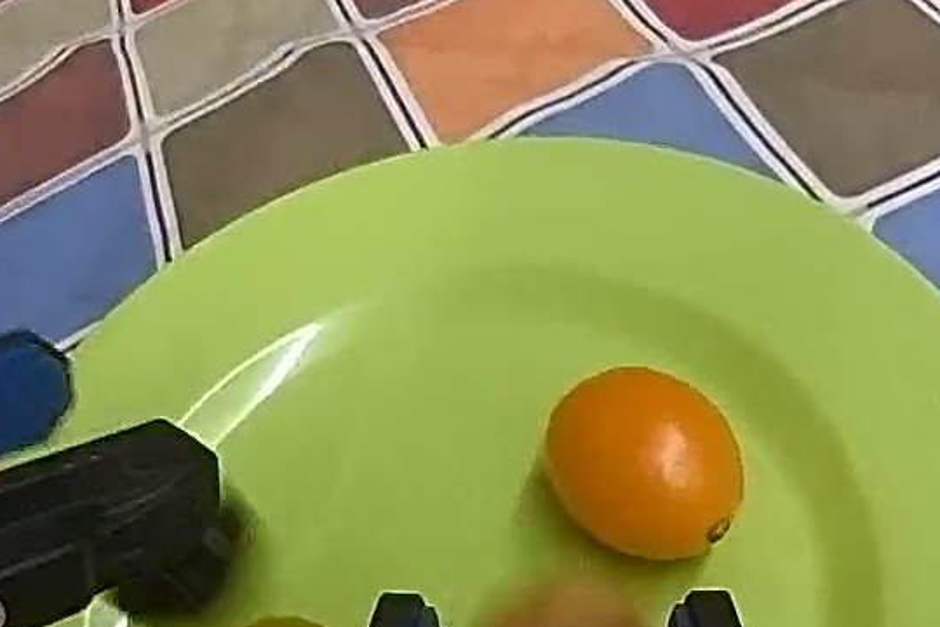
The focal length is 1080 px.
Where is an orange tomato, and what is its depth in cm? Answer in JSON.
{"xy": [646, 474], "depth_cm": 18.1}
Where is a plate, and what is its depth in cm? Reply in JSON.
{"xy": [376, 340], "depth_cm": 23.7}
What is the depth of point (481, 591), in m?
0.20
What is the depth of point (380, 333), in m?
0.24
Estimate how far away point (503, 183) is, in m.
0.24
